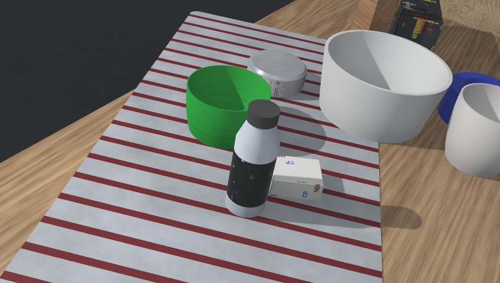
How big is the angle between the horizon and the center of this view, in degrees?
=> 37°
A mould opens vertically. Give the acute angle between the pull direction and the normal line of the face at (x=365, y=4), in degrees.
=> 90°
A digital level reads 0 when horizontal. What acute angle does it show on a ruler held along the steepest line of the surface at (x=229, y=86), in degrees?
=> 84°
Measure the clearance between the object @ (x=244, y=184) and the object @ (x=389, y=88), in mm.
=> 170 millimeters
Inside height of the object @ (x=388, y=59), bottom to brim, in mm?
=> 79 millimeters
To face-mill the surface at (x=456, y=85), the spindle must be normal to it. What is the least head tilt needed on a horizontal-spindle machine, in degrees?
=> 90°
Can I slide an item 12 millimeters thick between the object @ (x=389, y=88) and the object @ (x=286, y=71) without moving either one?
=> Yes
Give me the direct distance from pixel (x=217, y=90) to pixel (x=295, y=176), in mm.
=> 179 millimeters
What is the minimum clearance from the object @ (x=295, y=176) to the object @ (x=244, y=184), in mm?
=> 9 millimeters
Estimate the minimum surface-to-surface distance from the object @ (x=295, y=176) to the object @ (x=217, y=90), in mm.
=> 43 millimeters
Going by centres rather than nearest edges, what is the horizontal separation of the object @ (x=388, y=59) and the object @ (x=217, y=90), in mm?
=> 222 millimeters
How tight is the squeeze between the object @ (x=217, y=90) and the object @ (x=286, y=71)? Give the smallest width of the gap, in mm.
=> 48 millimeters
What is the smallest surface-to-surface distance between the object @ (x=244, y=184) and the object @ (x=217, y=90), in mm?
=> 62 millimeters
